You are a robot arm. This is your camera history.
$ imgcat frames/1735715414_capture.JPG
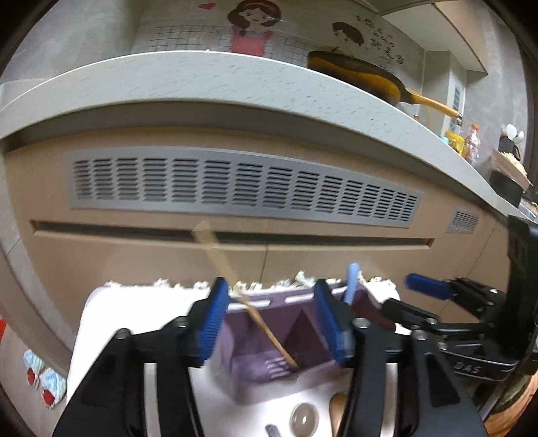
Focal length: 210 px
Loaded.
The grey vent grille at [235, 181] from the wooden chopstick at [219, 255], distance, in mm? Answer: about 109 mm
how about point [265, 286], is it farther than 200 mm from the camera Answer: yes
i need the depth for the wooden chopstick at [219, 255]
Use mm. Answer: about 282 mm
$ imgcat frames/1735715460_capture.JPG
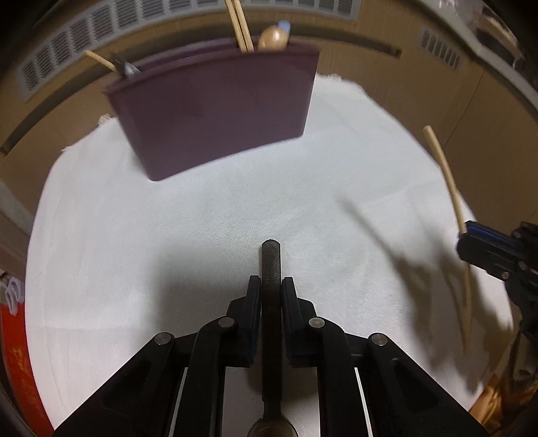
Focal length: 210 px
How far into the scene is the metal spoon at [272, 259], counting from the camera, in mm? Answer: about 133 mm
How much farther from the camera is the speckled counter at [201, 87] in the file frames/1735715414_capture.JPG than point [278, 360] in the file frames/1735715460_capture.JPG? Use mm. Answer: 54 mm
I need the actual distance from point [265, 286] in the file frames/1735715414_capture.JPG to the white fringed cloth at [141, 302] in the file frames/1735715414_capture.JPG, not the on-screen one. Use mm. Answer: about 202 mm
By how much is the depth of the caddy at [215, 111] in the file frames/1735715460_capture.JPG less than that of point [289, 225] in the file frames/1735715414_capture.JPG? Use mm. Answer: 132 mm
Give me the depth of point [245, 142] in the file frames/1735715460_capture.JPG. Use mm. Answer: about 187 mm
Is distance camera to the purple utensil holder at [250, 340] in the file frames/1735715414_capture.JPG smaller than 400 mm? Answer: yes
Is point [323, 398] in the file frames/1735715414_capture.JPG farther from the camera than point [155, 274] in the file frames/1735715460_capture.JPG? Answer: yes
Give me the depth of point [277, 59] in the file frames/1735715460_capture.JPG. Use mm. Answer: about 125 mm
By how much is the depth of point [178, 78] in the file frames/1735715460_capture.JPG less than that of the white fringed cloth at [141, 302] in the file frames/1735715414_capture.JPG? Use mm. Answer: 143 mm
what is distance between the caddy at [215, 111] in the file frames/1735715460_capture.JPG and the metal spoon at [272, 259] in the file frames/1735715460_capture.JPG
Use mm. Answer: about 124 mm
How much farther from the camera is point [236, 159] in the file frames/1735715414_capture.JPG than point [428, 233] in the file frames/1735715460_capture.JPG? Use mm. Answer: 61 mm
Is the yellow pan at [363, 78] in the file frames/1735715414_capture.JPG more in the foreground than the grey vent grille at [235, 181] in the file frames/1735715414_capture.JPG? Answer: no
